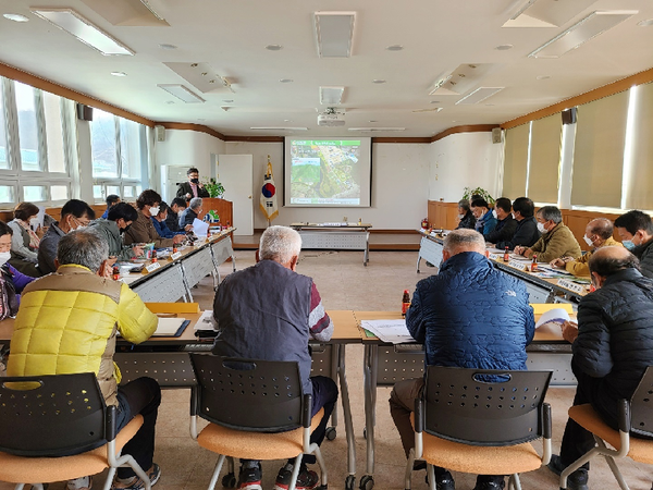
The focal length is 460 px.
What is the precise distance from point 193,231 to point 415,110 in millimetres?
4845

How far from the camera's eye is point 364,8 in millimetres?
3746

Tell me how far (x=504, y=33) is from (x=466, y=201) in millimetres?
3077

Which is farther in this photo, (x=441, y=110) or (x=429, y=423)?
(x=441, y=110)

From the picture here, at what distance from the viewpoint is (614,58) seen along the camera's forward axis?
5160mm

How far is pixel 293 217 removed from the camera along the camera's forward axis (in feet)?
44.5

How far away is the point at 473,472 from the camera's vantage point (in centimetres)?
164

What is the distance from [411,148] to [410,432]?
39.5 ft

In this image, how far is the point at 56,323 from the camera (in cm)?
168

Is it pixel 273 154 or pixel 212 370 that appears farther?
pixel 273 154

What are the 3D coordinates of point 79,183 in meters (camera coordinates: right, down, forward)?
(-4.00, -1.00, 7.43)

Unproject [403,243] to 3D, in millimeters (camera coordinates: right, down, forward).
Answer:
(1997, -42, 11914)

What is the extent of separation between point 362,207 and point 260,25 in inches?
368

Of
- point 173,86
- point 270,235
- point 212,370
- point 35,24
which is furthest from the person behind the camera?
point 173,86

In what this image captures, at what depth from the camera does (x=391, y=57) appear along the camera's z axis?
5.13m

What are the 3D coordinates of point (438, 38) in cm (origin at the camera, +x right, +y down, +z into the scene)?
(110, -203, 450)

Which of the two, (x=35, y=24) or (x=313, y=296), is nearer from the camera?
(x=313, y=296)

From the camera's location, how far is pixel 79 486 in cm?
213

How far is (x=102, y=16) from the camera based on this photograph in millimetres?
3889

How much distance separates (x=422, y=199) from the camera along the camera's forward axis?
531 inches

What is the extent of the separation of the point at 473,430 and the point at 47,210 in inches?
265

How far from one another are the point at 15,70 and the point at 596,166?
8.04m

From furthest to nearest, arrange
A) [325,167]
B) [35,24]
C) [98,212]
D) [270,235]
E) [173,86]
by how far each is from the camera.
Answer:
[325,167], [98,212], [173,86], [35,24], [270,235]
